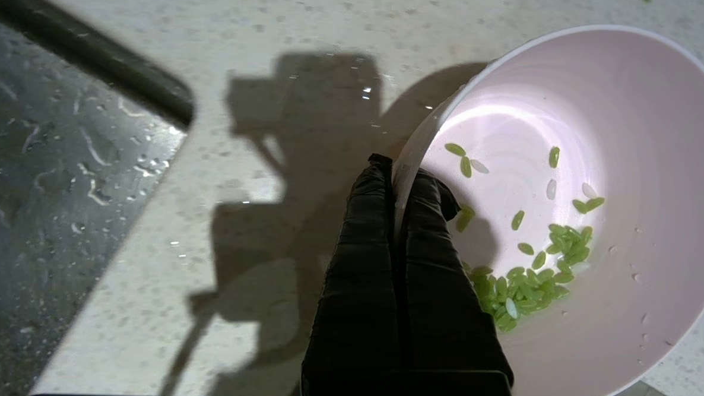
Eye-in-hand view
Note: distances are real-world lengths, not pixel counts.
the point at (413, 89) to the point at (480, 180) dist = 58 mm
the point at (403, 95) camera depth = 192 mm
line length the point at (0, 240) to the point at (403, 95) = 192 mm
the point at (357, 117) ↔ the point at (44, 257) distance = 154 mm
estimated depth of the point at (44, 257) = 169 mm
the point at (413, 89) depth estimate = 193 mm
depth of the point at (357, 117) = 189 mm
